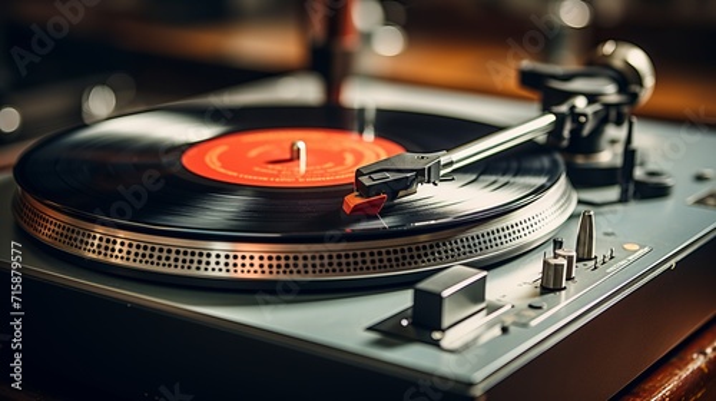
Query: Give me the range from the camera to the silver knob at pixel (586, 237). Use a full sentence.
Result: The silver knob at pixel (586, 237) lies at roughly 87.0 cm from the camera.
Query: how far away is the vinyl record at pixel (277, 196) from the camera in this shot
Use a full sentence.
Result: Judging by eye, the vinyl record at pixel (277, 196) is 88.5 cm from the camera.
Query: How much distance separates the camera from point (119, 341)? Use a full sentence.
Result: Point (119, 341) appears at a camera distance of 82.5 cm.
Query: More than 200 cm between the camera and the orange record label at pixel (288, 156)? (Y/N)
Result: N
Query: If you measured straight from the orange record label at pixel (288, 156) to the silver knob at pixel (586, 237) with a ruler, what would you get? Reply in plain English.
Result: Straight-line distance, the orange record label at pixel (288, 156) to the silver knob at pixel (586, 237): 17.8 cm.
